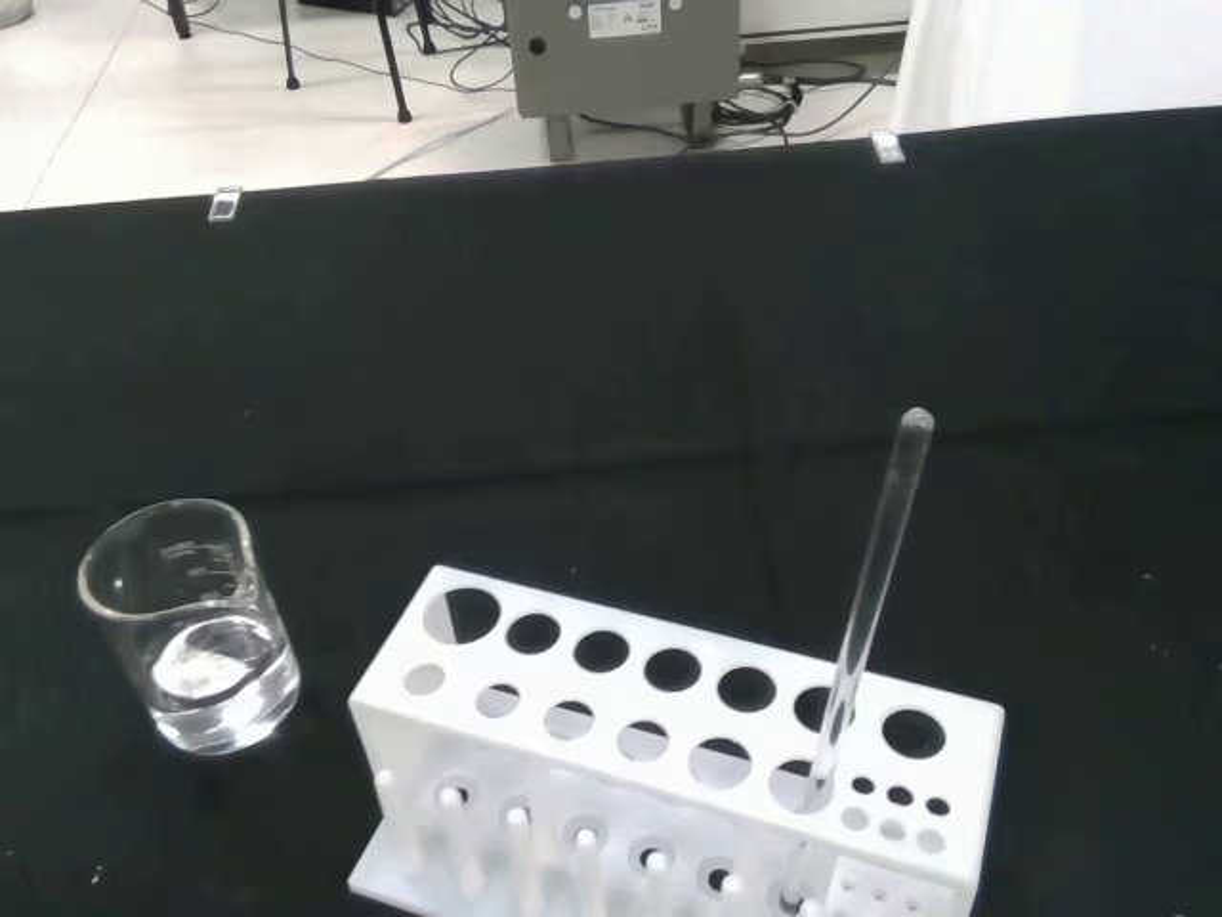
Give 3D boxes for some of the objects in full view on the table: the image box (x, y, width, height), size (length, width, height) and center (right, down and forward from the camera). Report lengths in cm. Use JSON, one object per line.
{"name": "glass beaker", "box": [78, 499, 222, 256], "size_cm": [6.5, 6.5, 9.6], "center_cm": [-17.8, 7.6, 51.2]}

